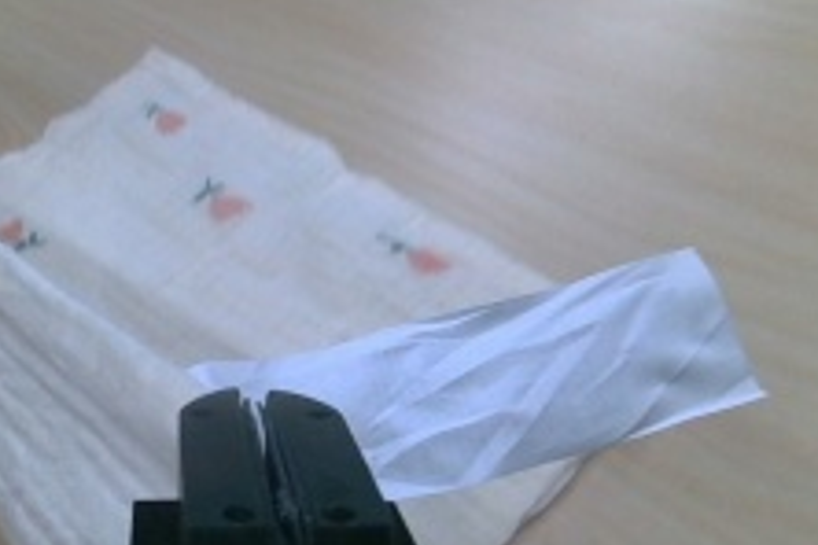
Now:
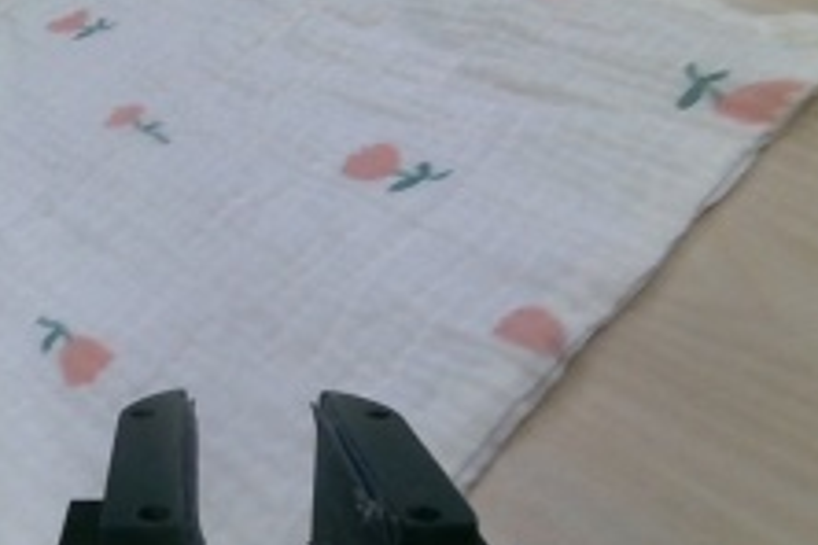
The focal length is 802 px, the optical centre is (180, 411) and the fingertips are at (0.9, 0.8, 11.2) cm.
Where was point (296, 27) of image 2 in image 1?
[204, 270]
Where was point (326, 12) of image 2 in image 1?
[231, 257]
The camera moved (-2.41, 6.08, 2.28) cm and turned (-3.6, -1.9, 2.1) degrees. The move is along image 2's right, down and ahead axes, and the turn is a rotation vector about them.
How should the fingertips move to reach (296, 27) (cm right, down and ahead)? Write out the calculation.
In image 1: (204, 270)
Lens distortion: small
With the camera's turn undone = (204, 270) rotated by (3.6, 1.9, -2.1) degrees = (225, 216)
Shift in y = 216 - 27 = 189 px
Pixels from centre = 216 - 411 = -195 px
Depth = (focal length * move down - pixels from centre * move ahead) / shift = (802 * 6.08 - (-195) * 2.28) / 189 = (4876.16 - (-444.6)) / 189 = 5320.76 / 189 = 28.2 cm
Right of the camera = (x - centre x) * depth / focal length = (296 - 180) * 28.2 / 802 = 4.1 cm
Down from the camera = (y - centre y) * depth / focal length = (27 - 411) * 28.2 / 802 = -13.5 cm
Offset = (right, down, depth) - fingertips = (4.1, -13.5, 28.2) - (0.9, 0.8, 11.2) = (3.2, -14.3, 17.0) cm
Would the fingertips close on that exact spot? no
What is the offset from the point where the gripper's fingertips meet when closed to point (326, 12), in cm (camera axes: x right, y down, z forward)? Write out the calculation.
In image 1: (231, 257)
Lens distortion: small
With the camera's turn undone = (231, 257) rotated by (3.6, 1.9, -2.1) degrees = (252, 201)
Shift in y = 201 - 12 = 189 px
Pixels from centre = 201 - 411 = -210 px
Depth = (focal length * move down - pixels from centre * move ahead) / shift = (802 * 6.08 - (-210) * 2.28) / 189 = (4876.16 - (-478.8)) / 189 = 5354.96 / 189 = 28.3 cm
Right of the camera = (x - centre x) * depth / focal length = (326 - 180) * 28.3 / 802 = 5.2 cm
Down from the camera = (y - centre y) * depth / focal length = (12 - 411) * 28.3 / 802 = -14.1 cm
Offset = (right, down, depth) - fingertips = (5.2, -14.1, 28.3) - (0.9, 0.8, 11.2) = (4.3, -14.9, 17.1) cm
Would the fingertips close on that exact spot? no
